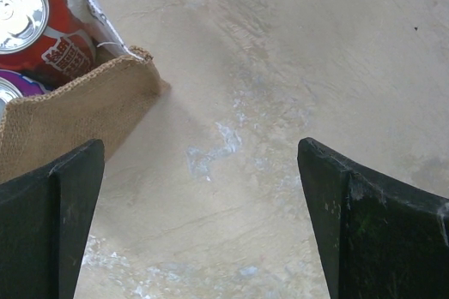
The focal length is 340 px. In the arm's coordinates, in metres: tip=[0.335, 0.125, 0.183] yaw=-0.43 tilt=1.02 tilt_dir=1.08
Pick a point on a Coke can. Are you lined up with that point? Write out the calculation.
Coke can: at (15, 19)
Where the gripper would land, going straight down: (183, 147)
Gap right in the image ≈ -0.107 m
Gap up in the image ≈ 0.077 m
Image right, in the arm's axes = (cos(yaw), sin(yaw)) = (cos(-0.43), sin(-0.43)) = (0.909, -0.417)
Image up, in the arm's axes = (-sin(yaw), cos(yaw)) = (0.417, 0.909)
Move = gap right × image right + gap up × image up = -0.107 × (0.909, -0.417) + 0.077 × (0.417, 0.909) = (-0.065, 0.115) m
Goal = tip + move = (0.335, 0.125) + (-0.065, 0.115) = (0.270, 0.240) m
Distance to move = √((-0.065)² + 0.115²) = 0.132 m
Lined up (within 0.02 m)? 0.132 ≥ 0.02, so no
